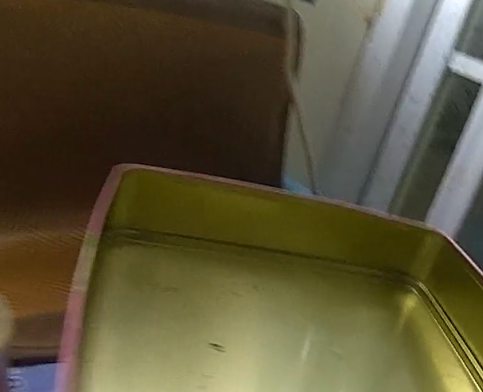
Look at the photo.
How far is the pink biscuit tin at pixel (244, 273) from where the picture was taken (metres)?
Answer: The pink biscuit tin at pixel (244, 273) sits about 0.415m away.
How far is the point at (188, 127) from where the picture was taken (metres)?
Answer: The point at (188, 127) sits about 0.474m away.
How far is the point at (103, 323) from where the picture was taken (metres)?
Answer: The point at (103, 323) sits about 0.316m away.
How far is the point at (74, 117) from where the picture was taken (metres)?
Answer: The point at (74, 117) sits about 0.401m away.
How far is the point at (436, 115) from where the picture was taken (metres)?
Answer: The point at (436, 115) sits about 0.572m away.
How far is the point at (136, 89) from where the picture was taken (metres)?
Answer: The point at (136, 89) sits about 0.426m away.
